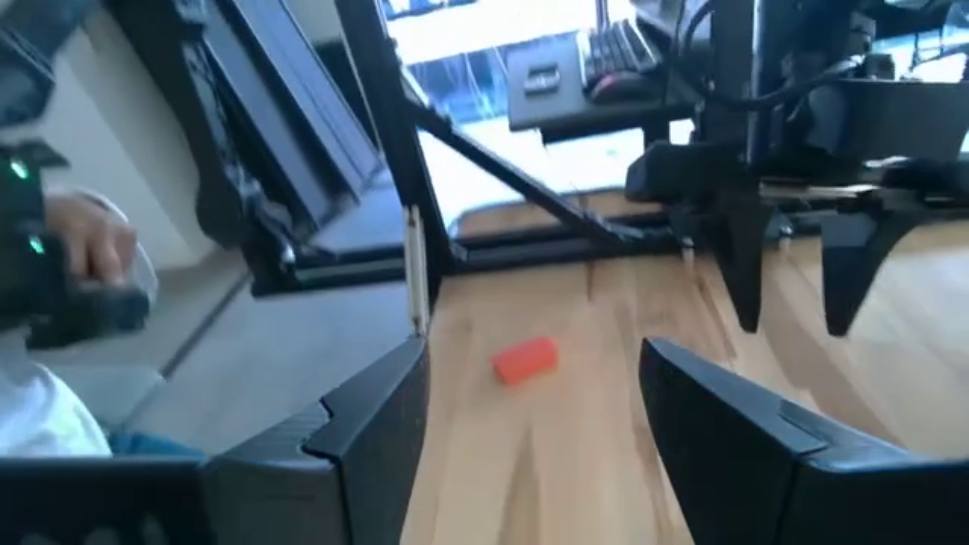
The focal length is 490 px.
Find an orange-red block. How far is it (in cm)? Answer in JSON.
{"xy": [530, 358], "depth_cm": 49.3}
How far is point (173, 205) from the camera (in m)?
2.664
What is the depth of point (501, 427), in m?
0.439
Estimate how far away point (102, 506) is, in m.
0.035
